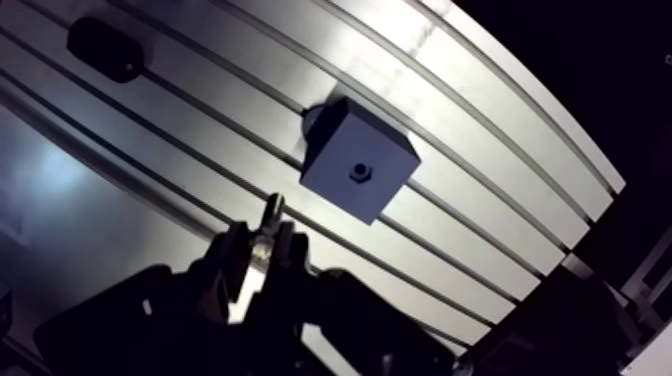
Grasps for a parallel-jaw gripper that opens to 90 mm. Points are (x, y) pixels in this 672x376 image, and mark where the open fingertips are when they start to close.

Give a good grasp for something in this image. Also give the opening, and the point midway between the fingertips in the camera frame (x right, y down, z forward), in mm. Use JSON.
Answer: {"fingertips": [[295, 173], [364, 102]], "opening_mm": 90, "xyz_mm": [-3, -53, 335]}

